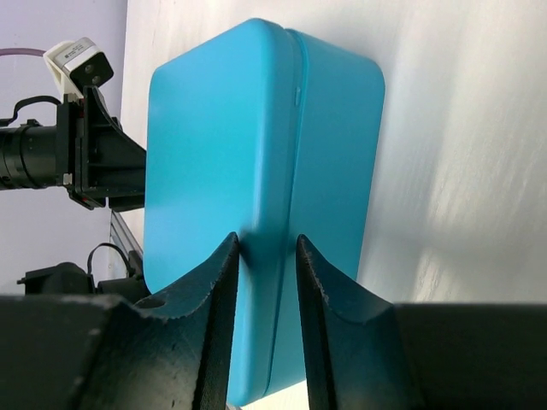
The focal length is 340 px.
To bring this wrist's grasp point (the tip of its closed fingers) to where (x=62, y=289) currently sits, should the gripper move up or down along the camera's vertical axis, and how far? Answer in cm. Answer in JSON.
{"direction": "down", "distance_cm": 9.0}

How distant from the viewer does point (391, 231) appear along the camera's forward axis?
6.34 inches

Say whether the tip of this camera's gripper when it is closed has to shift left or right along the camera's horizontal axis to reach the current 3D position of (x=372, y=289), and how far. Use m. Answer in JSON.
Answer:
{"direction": "right", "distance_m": 0.053}

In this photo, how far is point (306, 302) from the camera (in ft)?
0.269

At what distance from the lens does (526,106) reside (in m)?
0.116

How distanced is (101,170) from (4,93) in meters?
0.467

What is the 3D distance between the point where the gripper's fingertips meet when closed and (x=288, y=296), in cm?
2.5

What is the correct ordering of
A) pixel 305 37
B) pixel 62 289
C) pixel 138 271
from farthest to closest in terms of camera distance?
pixel 138 271 → pixel 62 289 → pixel 305 37

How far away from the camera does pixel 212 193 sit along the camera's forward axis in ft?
0.540

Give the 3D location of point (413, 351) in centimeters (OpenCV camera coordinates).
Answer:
(1.3, 1.4, 3.1)

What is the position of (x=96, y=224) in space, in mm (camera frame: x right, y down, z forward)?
(-395, 43, 735)

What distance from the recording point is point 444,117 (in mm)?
139

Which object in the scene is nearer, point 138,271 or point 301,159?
point 301,159

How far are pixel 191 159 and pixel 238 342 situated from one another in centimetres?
11.2

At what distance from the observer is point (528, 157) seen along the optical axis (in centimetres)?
11.5

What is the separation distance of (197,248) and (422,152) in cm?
12.3

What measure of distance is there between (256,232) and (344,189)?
0.050 m

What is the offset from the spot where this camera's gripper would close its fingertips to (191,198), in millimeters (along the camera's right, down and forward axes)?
(-44, -21, 38)

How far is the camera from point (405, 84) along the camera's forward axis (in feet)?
0.506

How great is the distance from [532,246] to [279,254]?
0.301ft

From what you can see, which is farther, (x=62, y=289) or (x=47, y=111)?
(x=47, y=111)

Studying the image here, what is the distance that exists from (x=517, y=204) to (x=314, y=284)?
0.082 m

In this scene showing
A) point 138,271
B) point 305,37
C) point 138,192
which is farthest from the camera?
point 138,271

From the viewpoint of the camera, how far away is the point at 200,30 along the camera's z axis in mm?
343

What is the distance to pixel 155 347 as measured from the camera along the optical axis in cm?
4.4

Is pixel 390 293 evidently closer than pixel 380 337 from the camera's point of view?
No

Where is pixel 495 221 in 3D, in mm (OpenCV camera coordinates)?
(83, 6, 124)
